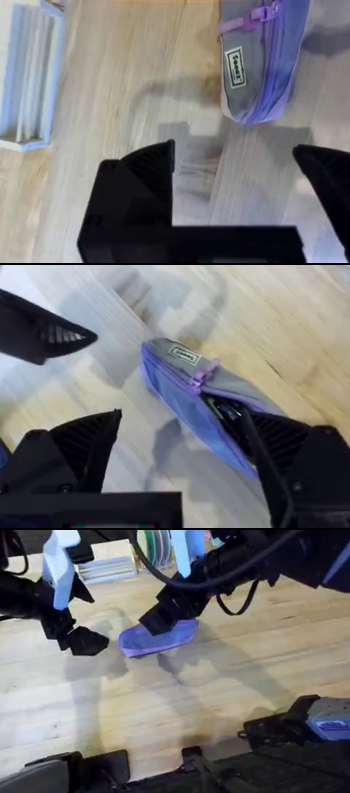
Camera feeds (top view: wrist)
From the point at (45,177) to the bag seen at (264,59) it is 32.7 centimeters.
Of the point at (73,211) and the bag seen at (264,59), the camera is closer to the bag seen at (264,59).
The actual distance between the point at (184,28) and the point at (217,50) is close to 5.1 centimeters.
In the real scene, the point at (211,148) and the point at (73,211) are separated by 21.5 centimeters, point to point.
In the real scene, the point at (14,70) and the point at (96,18) are separated by 12.3 centimeters, point to point.
